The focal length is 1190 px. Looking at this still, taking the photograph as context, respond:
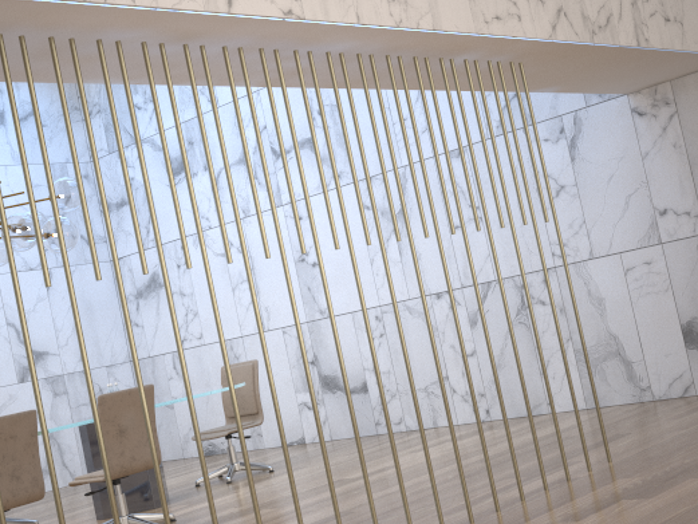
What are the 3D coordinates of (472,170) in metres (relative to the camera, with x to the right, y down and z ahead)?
(1.11, -0.83, 10.90)

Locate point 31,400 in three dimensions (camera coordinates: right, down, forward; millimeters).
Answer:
(-3571, 1553, 13155)

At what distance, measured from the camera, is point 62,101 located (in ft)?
15.2

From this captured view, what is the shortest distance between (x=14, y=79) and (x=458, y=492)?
3589 mm

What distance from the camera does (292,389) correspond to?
41.3ft

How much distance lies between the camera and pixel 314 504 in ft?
25.7

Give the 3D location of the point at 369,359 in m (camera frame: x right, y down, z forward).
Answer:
(0.20, 0.98, 11.89)

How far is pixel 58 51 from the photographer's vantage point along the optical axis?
5036 mm

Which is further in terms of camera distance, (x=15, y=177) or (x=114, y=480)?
(x=15, y=177)

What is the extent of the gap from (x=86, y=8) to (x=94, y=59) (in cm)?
76

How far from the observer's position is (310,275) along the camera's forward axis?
12290 millimetres

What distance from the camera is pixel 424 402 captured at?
1149 cm

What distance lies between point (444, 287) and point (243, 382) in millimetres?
2408

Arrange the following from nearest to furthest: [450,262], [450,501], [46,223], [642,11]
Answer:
[450,501], [642,11], [46,223], [450,262]

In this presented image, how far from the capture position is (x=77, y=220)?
14117mm

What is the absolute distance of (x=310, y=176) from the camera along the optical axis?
479 inches

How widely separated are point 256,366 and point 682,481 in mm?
5256

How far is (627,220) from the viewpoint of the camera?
997 cm

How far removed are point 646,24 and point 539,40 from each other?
1.36 meters

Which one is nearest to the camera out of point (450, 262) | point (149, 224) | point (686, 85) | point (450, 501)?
point (450, 501)

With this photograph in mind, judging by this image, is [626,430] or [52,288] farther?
[52,288]

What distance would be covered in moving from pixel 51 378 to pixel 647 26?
813cm

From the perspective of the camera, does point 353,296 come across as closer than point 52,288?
Yes
